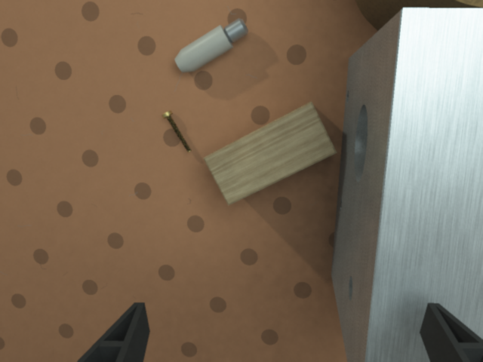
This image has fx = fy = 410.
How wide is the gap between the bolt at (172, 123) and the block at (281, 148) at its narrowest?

About 16 mm

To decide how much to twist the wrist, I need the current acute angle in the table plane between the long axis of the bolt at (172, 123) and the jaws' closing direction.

About 60 degrees

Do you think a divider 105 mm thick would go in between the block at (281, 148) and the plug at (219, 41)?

No

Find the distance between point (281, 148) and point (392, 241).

About 115 mm

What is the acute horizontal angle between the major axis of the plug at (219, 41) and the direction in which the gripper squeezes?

About 28 degrees

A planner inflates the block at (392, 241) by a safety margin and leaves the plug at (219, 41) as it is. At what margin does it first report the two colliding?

About 68 mm

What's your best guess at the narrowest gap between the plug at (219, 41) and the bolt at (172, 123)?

About 28 mm

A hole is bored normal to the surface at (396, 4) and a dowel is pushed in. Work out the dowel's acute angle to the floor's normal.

About 89 degrees

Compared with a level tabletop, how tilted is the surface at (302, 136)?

About 0 degrees

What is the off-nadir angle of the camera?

About 13 degrees

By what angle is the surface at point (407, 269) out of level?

About 0 degrees

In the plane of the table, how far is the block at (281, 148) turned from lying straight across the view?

About 28 degrees

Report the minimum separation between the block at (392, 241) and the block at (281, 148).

About 6 mm

